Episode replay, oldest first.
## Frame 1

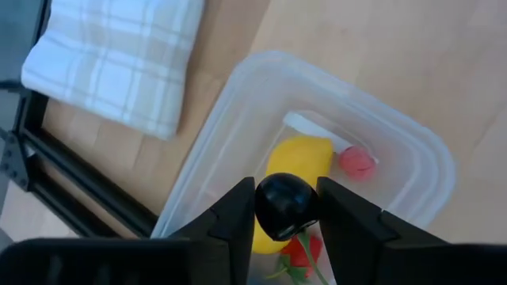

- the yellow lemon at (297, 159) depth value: 17.1 cm.
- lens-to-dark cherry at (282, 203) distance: 8.9 cm.
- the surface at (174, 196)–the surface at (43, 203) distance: 17.6 cm.
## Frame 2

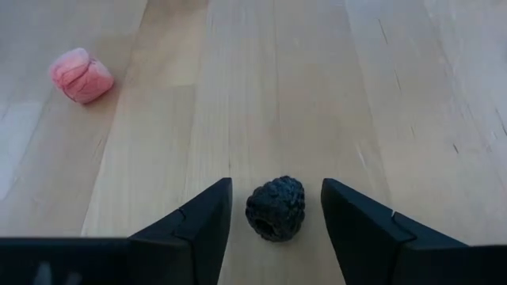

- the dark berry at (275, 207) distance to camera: 9.8 cm.
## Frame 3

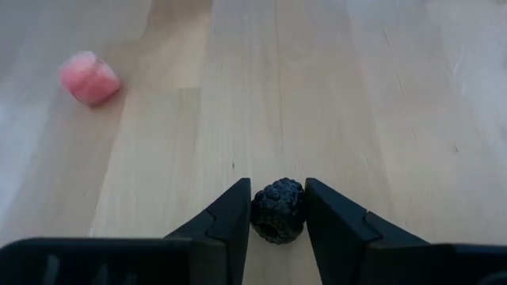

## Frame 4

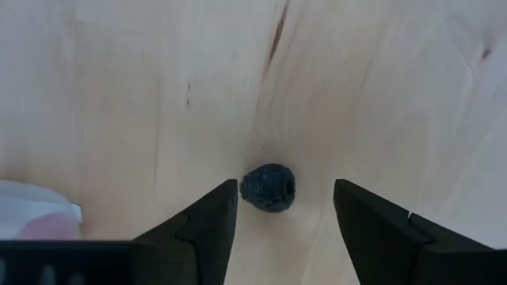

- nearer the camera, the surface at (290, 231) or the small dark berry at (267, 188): The small dark berry at (267, 188).
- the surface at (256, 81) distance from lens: 11.9 cm.
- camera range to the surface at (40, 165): 14.0 cm.
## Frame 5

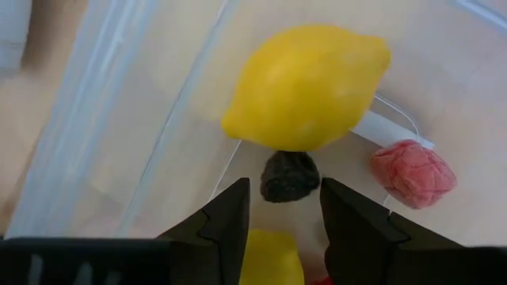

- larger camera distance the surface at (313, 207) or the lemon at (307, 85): The surface at (313, 207).
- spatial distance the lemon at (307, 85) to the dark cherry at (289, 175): 3.5 cm.
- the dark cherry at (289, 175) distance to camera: 9.8 cm.
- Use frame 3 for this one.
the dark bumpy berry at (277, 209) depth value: 9.8 cm.
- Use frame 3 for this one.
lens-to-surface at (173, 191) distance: 12.3 cm.
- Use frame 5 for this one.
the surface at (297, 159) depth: 10.2 cm.
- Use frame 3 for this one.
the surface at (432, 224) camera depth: 10.4 cm.
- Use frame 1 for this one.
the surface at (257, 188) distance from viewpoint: 9.7 cm.
